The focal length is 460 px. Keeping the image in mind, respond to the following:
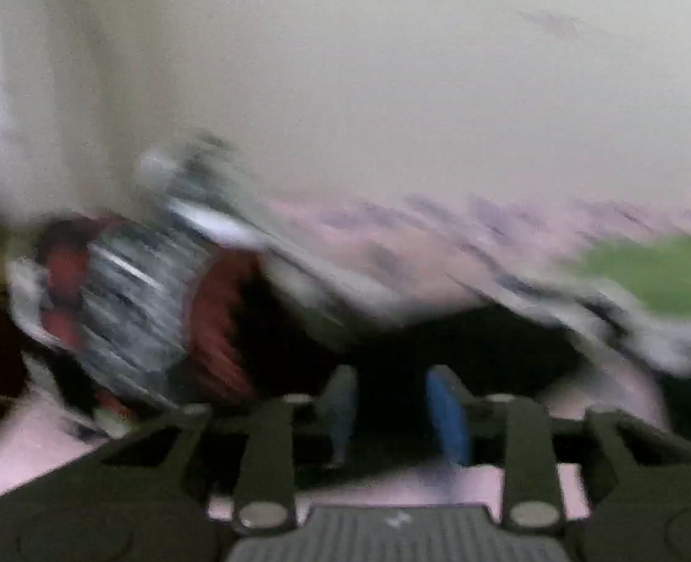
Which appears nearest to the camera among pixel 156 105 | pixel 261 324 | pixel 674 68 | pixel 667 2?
pixel 261 324

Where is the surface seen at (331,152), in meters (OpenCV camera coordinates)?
(-0.017, -0.147, 0.515)

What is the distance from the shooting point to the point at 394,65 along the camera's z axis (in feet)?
1.45

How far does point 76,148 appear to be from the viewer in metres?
0.52

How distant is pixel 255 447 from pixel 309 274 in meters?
0.17

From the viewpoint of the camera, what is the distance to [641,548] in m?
0.04

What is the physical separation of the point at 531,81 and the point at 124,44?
19.30 inches

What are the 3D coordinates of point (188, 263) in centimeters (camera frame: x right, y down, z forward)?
(-7.1, -0.8, 19.9)

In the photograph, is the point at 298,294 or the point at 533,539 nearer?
the point at 533,539

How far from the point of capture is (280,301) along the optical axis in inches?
9.09

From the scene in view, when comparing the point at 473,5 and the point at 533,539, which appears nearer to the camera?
the point at 533,539

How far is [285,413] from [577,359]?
246mm

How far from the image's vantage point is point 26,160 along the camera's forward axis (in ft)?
1.49

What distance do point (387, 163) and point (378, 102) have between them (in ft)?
0.24

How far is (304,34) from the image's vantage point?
1.453ft

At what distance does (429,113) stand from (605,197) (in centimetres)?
22.3

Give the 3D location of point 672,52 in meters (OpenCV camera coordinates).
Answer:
(0.333, -0.241, 0.344)

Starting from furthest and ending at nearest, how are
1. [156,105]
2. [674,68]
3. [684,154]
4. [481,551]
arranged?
[156,105] → [684,154] → [674,68] → [481,551]

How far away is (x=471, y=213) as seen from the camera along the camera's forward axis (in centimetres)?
49.9

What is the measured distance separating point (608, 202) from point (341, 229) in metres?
0.31

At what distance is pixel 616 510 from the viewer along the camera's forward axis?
0.05 meters

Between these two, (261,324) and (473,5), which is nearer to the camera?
(261,324)

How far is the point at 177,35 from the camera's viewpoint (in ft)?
1.53
